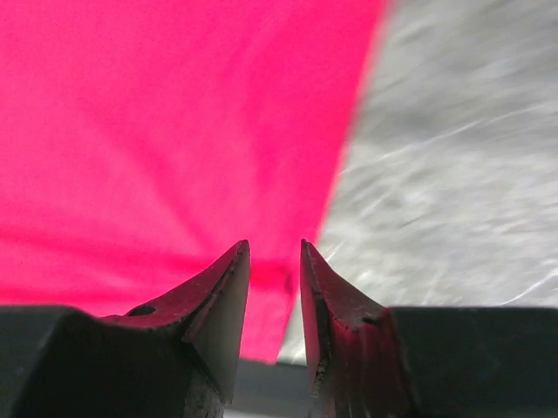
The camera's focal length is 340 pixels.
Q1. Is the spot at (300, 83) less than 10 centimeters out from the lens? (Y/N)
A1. N

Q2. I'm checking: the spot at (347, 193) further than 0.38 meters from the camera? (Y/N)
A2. N

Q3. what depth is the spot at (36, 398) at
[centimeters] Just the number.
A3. 3.0

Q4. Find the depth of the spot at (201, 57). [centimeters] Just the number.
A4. 18.4

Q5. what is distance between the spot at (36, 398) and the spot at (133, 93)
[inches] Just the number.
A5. 7.7

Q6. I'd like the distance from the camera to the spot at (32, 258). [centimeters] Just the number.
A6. 27.1

